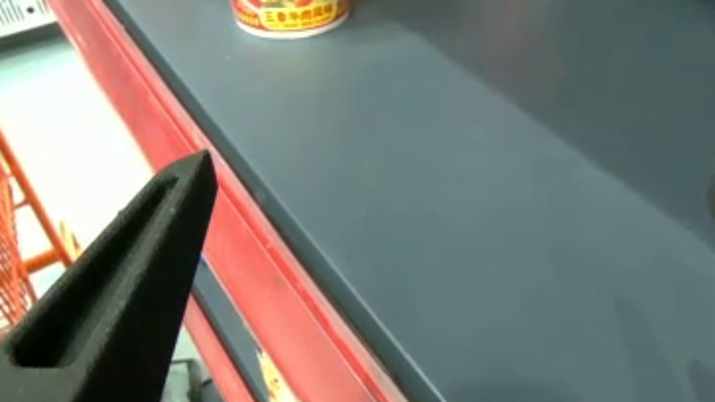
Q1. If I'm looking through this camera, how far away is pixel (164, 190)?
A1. Seen from the camera, pixel (164, 190) lies at a depth of 4.6 in.

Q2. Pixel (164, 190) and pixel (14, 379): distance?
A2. Measured in 3D, the distance from pixel (164, 190) to pixel (14, 379) is 1.7 in.

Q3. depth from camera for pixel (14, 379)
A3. The range from the camera to pixel (14, 379) is 3.1 in.

